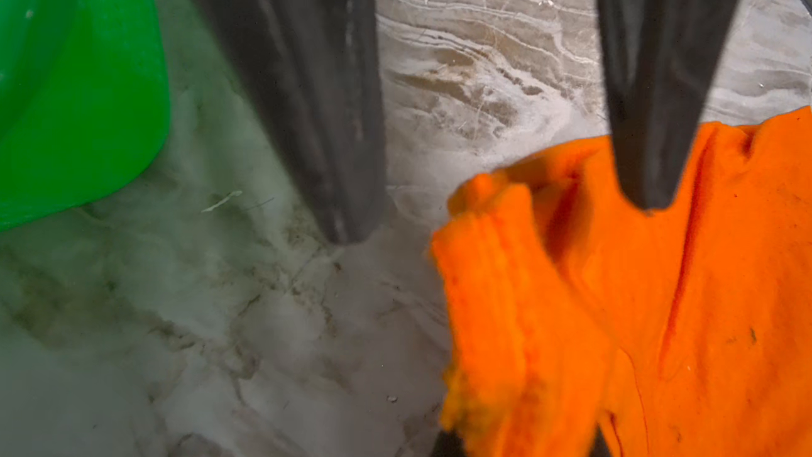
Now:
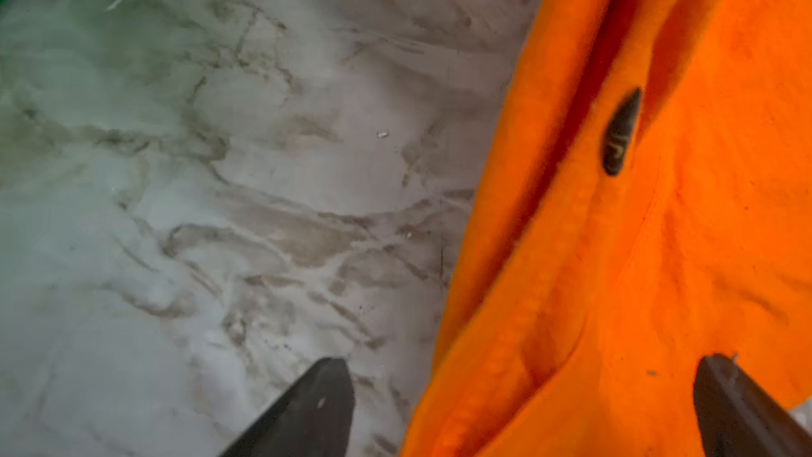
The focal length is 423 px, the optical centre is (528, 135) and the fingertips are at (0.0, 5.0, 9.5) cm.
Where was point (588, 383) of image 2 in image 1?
out of view
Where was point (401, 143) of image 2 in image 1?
[406, 413]
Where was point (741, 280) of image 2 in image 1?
out of view
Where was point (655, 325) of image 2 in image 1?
out of view
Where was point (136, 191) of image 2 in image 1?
[166, 387]
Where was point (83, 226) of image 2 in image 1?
[111, 408]
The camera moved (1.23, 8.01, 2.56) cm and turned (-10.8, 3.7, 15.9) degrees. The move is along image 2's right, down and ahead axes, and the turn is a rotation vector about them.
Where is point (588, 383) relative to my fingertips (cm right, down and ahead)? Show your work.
In image 1: out of view, so can't triangulate
Estimated depth ≈ 14.3 cm
Right of the camera ≈ 2.0 cm
Down from the camera ≈ 7.8 cm
From the fingertips = (right, down, depth) - fingertips = (2.0, 7.8, 14.3) - (0.0, 5.0, 9.5) = (2.0, 2.8, 4.8) cm
If I closed now, would that point be between the fingertips? no
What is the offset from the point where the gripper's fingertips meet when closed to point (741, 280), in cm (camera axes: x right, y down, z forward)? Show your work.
In image 1: out of view, so can't triangulate
Estimated depth ≈ 15.3 cm
Right of the camera ≈ 7.7 cm
Down from the camera ≈ 4.9 cm
From the fingertips = (right, down, depth) - fingertips = (7.7, 4.9, 15.3) - (0.0, 5.0, 9.5) = (7.7, -0.1, 5.8) cm
If I closed now, would that point be between the fingertips? no
